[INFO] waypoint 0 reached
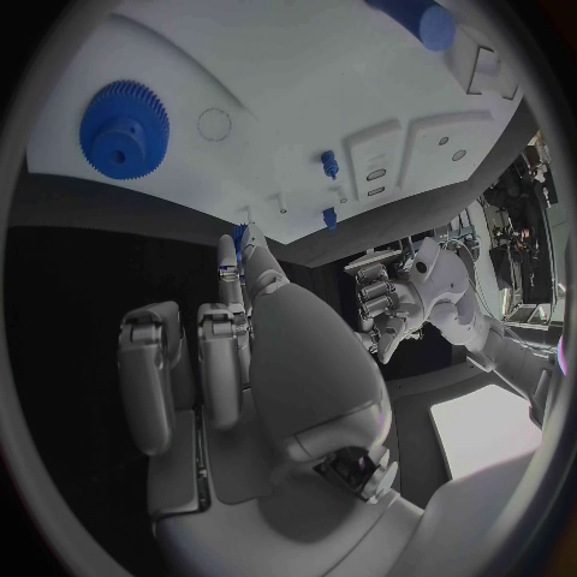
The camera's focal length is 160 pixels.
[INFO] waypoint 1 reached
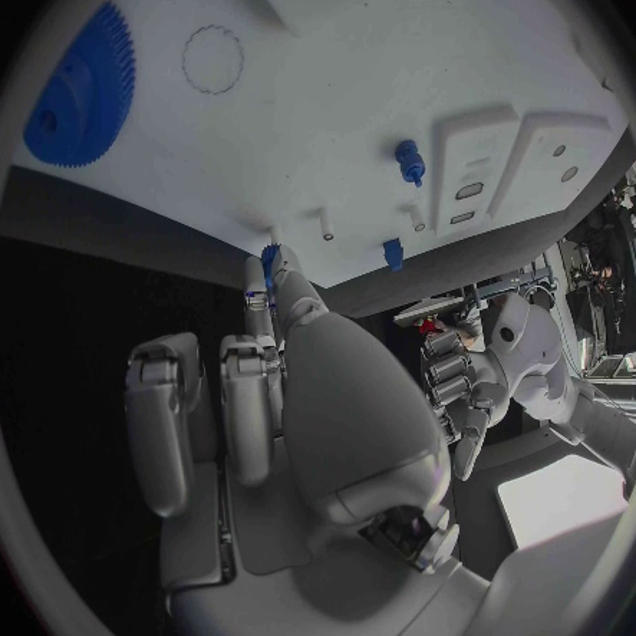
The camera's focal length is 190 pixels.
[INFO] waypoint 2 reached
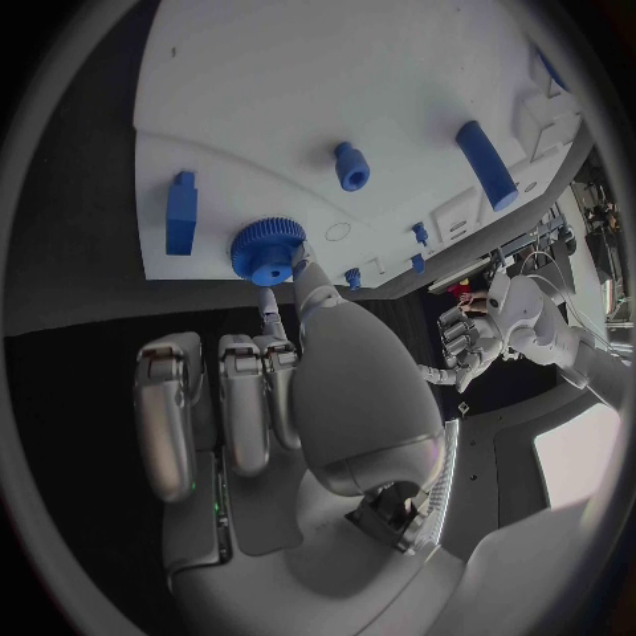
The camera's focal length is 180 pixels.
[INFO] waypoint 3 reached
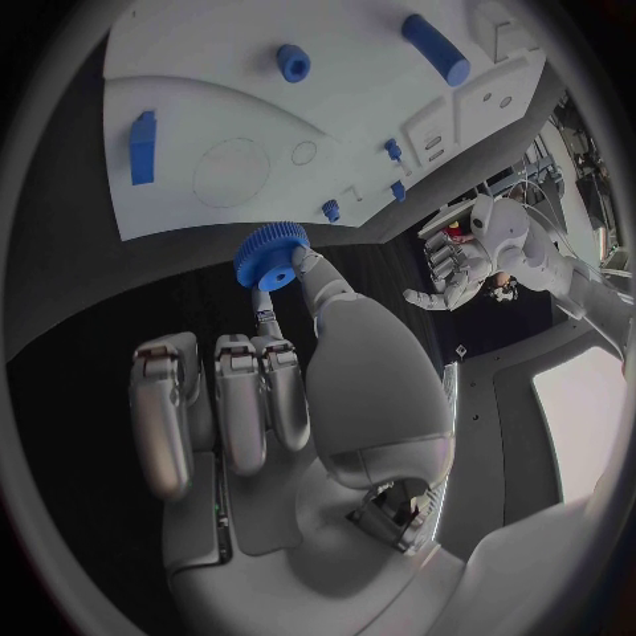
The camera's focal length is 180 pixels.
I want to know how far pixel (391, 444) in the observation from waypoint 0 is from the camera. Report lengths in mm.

approx. 1294 mm

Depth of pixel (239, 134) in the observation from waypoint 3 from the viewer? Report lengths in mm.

approx. 85 mm

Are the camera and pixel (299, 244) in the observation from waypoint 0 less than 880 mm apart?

yes

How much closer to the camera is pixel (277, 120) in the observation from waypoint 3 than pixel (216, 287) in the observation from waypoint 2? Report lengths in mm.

80 mm

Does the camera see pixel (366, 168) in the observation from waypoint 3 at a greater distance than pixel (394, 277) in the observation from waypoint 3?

no

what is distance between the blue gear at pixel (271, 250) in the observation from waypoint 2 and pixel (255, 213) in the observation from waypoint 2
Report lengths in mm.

approx. 24 mm

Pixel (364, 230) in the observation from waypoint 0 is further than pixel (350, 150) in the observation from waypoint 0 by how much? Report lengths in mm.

approx. 251 mm

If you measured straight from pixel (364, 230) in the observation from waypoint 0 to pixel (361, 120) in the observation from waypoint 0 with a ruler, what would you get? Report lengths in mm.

approx. 313 mm

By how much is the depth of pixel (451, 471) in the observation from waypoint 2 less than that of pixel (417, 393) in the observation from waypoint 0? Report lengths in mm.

481 mm

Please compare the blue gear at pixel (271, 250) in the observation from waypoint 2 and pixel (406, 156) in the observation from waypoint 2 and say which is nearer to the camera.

pixel (406, 156) in the observation from waypoint 2

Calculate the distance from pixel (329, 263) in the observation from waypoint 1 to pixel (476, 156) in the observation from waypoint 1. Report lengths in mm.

approx. 167 mm

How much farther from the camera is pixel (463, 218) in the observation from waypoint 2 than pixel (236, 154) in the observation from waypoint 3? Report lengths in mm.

58 mm

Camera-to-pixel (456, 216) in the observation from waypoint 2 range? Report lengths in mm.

approx. 150 mm

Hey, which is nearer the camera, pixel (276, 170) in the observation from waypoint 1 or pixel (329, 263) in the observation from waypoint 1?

pixel (276, 170) in the observation from waypoint 1

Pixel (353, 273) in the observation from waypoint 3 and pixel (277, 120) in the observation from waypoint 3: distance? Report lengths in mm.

approx. 914 mm

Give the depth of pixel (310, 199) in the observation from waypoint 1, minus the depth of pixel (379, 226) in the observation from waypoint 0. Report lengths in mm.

-238 mm

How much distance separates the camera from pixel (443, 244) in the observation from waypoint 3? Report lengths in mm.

approx. 255 mm

